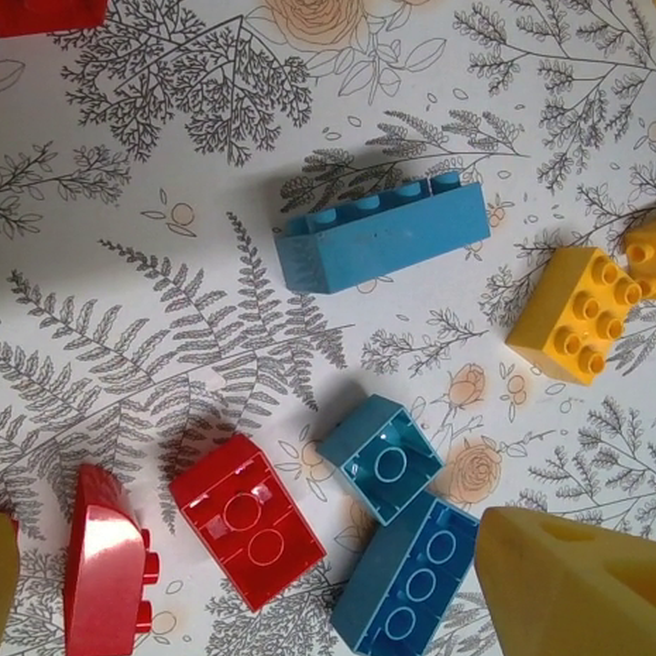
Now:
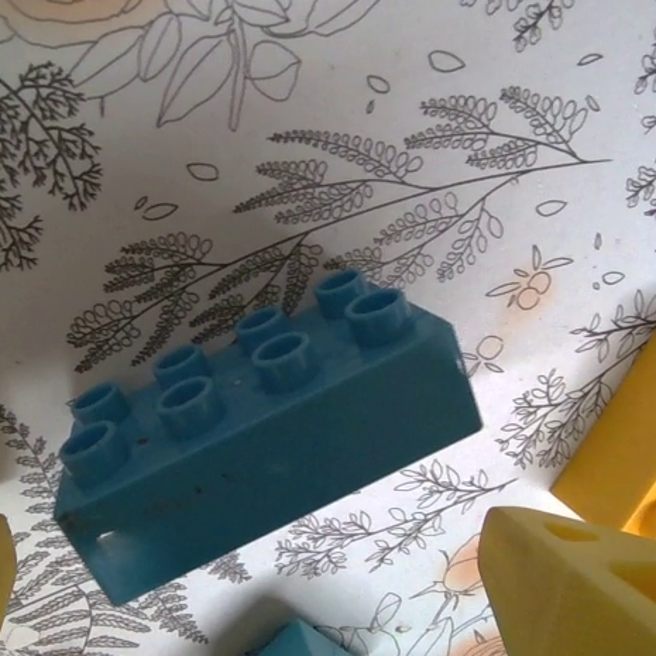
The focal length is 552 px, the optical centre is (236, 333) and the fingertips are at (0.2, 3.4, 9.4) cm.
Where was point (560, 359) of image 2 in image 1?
[509, 259]
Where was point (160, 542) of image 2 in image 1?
[360, 256]
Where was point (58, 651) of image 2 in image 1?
[233, 397]
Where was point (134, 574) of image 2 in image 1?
[347, 269]
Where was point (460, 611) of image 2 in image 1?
[457, 420]
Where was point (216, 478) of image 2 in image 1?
[383, 231]
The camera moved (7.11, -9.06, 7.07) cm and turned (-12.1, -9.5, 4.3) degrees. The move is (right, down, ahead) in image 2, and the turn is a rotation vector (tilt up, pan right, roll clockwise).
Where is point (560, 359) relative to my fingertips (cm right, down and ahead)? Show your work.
In image 1: (509, 259)
Lens distortion: small
Without the rotation = (509, 259) rotated by (12.1, 9.5, -4.3) degrees = (644, 91)
Parallax in y = 91 − 359 = -268 px
Pixels from centre = 91 − 333 = -242 px
Depth = (focal length × move down − pixels from centre × move ahead) / parallax = (552 × (-9.06) − (-242) × 7.07) / (-268) = (-5001.12 − (-1710.94)) / (-268) = -3290.18 / (-268) = 12.3 cm
Right of the camera = (x − centre x) × depth / focal length = (560 − 236) × 12.3 / 552 = 7.2 cm
Down from the camera = (y − centre y) × depth / focal length = (359 − 333) × 12.3 / 552 = 0.6 cm
Offset = (right, down, depth) − fingertips = (7.2, 0.6, 12.3) − (0.2, 3.4, 9.4) = (7.0, -2.8, 2.9) cm
Between the fingers? no
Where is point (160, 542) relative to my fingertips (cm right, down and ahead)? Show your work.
In image 1: (360, 256)
Lens distortion: small
Without the rotation = (360, 256) rotated by (12.1, 9.5, -4.3) degrees = (460, 109)
Parallax in y = 109 − 542 = -433 px
Pixels from centre = 109 − 333 = -224 px
Depth = (focal length × move down − pixels from centre × move ahead) / parallax = (552 × (-9.06) − (-224) × 7.07) / (-433) = (-5001.12 − (-1583.68)) / (-433) = -3417.44 / (-433) = 7.9 cm
Right of the camera = (x − centre x) × depth / focal length = (160 − 236) × 7.9 / 552 = -1.1 cm
Down from the camera = (y − centre y) × depth / focal length = (542 − 333) × 7.9 / 552 = 3.0 cm
Offset = (right, down, depth) − fingertips = (-1.1, 3.0, 7.9) − (0.2, 3.4, 9.4) = (-1.3, -0.4, -1.5) cm
Between the fingers? maybe
